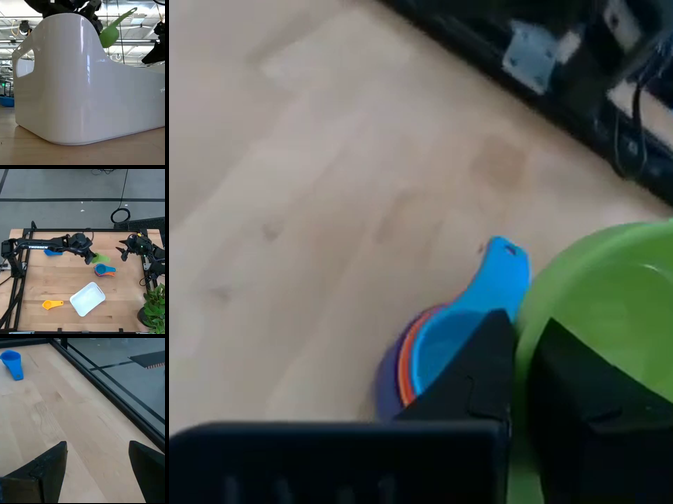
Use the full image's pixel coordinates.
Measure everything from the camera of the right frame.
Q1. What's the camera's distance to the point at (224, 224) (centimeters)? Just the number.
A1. 28.1

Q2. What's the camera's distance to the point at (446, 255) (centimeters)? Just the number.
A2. 33.2

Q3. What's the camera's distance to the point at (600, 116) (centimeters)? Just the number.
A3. 45.5

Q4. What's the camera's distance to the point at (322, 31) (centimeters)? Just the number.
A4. 38.3

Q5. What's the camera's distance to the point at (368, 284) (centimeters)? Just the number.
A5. 29.9

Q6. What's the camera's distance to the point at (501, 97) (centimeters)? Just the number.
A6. 43.8

